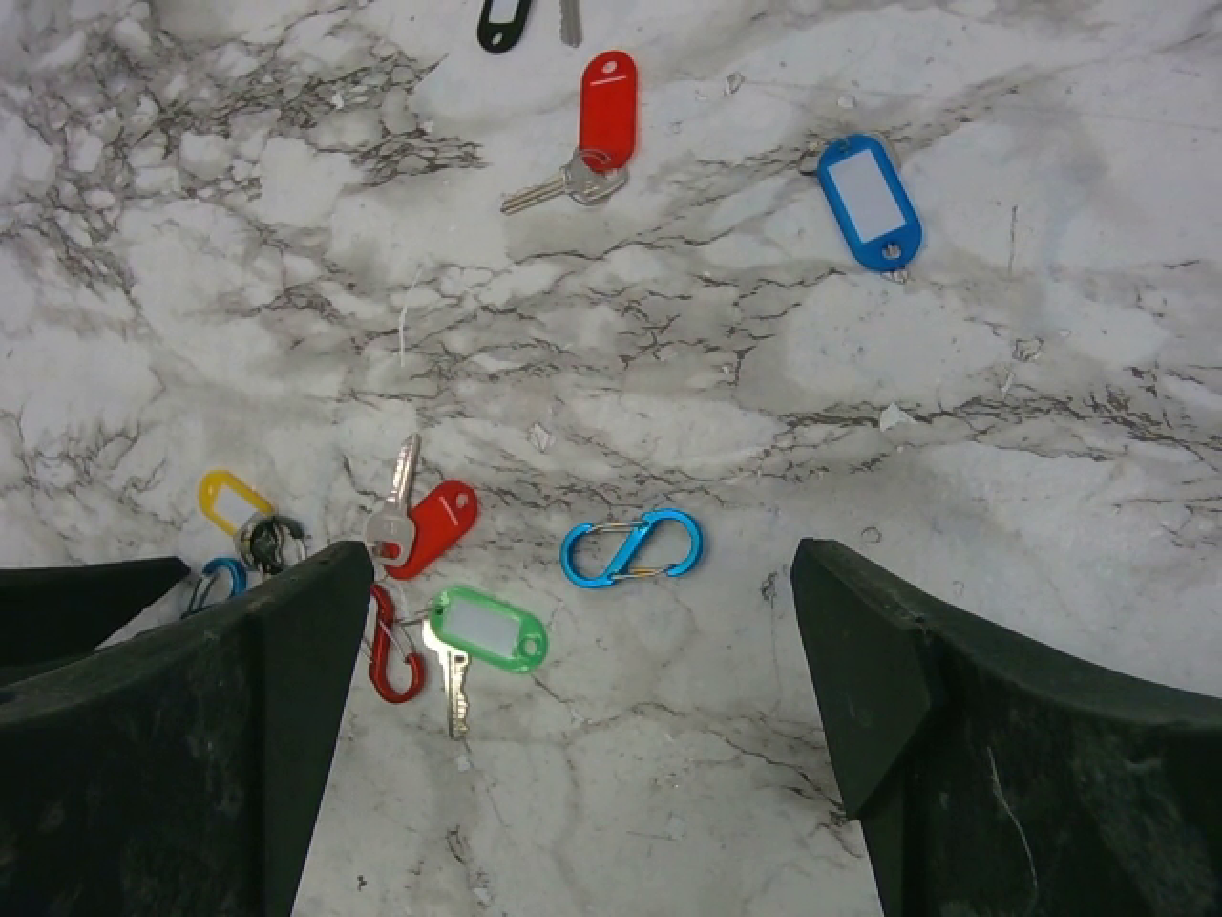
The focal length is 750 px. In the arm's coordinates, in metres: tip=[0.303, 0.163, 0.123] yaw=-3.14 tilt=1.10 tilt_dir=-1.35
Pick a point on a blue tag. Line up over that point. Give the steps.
Blue tag: at (869, 199)
Where the gripper would land: (718, 568)
Offset right in the image ≈ 0.056 m
Offset up in the image ≈ 0.116 m
Image right, in the arm's axes = (cos(yaw), sin(yaw)) = (cos(-3.14), sin(-3.14)) = (-1.000, -0.002)
Image up, in the arm's axes = (-sin(yaw), cos(yaw)) = (0.002, -1.000)
Move = offset right × image right + offset up × image up = 0.056 × (-1.000, -0.002) + 0.116 × (0.002, -1.000) = (-0.056, -0.116) m
Goal = tip + move = (0.303, 0.163) + (-0.056, -0.116) = (0.247, 0.047) m
Distance to move = √((-0.056)² + (-0.116)²) = 0.129 m
Already lined up (within 0.02 m)? 0.129 ≥ 0.02, so no
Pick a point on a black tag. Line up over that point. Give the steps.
Black tag: at (501, 33)
Where the gripper would land: (718, 568)
Offset right in the image ≈ -0.081 m
Offset up in the image ≈ 0.218 m
Image right, in the arm's axes = (cos(yaw), sin(yaw)) = (cos(-3.14), sin(-3.14)) = (-1.000, -0.002)
Image up, in the arm's axes = (-sin(yaw), cos(yaw)) = (0.002, -1.000)
Move = offset right × image right + offset up × image up = -0.081 × (-1.000, -0.002) + 0.218 × (0.002, -1.000) = (0.081, -0.218) m
Goal = tip + move = (0.303, 0.163) + (0.081, -0.218) = (0.384, -0.055) m
Distance to move = √(0.081² + (-0.218)²) = 0.233 m
Already lined up (within 0.02 m)? 0.233 ≥ 0.02, so no
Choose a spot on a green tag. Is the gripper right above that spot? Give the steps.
Green tag: at (485, 627)
Where the gripper would land: (718, 568)
Offset right in the image ≈ -0.086 m
Offset up in the image ≈ -0.020 m
Image right, in the arm's axes = (cos(yaw), sin(yaw)) = (cos(-3.14), sin(-3.14)) = (-1.000, -0.002)
Image up, in the arm's axes = (-sin(yaw), cos(yaw)) = (0.002, -1.000)
Move = offset right × image right + offset up × image up = -0.086 × (-1.000, -0.002) + (-0.020) × (0.002, -1.000) = (0.086, 0.020) m
Goal = tip + move = (0.303, 0.163) + (0.086, 0.020) = (0.389, 0.183) m
Distance to move = √(0.086² + 0.020²) = 0.088 m
Lined up (within 0.02 m)? 0.088 ≥ 0.02, so no
